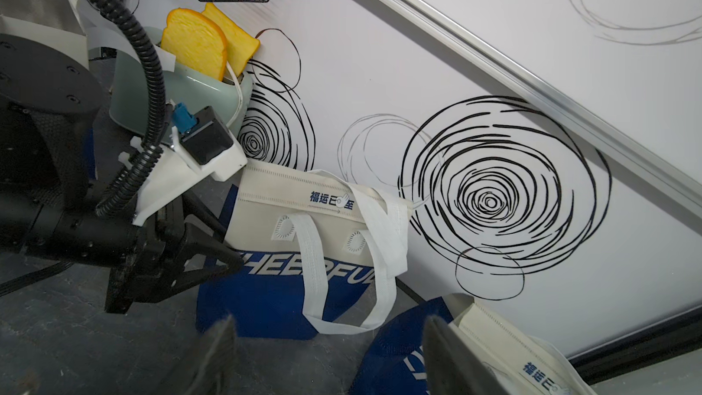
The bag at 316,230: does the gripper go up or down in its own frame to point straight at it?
Down
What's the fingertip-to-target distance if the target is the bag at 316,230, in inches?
7.5 in
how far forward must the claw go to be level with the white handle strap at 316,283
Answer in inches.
5.9 in
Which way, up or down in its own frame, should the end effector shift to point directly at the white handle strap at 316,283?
Down
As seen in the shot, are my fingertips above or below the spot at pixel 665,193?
Below
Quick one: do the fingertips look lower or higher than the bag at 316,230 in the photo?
Lower
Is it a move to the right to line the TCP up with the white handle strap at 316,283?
No
